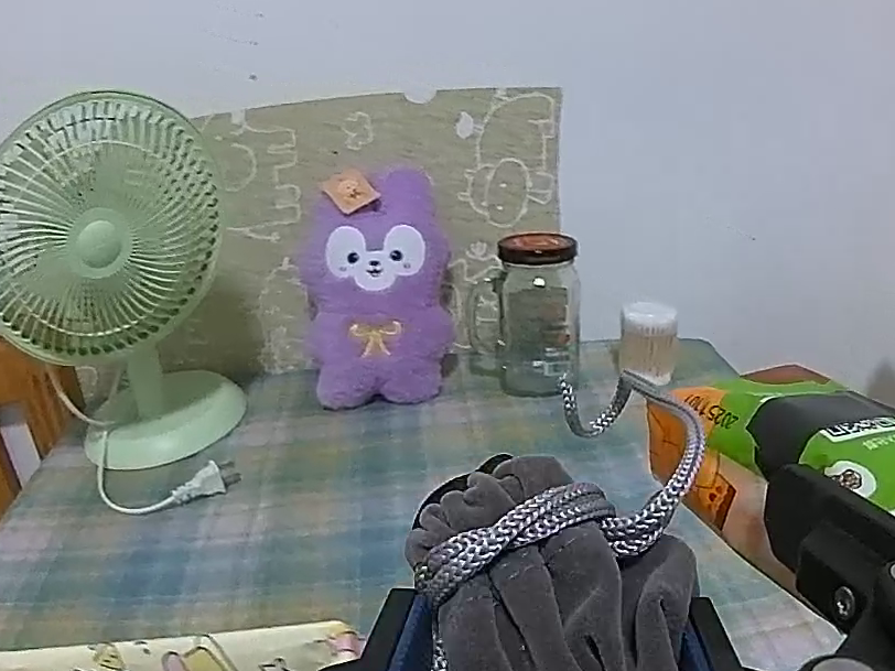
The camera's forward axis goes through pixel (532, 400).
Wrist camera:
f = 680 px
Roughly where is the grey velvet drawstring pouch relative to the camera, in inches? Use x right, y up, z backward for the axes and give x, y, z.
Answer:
(0.1, -1.3, -4.1)
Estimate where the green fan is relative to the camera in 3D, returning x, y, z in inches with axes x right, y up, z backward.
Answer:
(-12.6, 4.5, -16.4)
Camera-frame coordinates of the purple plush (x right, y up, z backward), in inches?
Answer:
(-5.8, 4.5, -23.0)
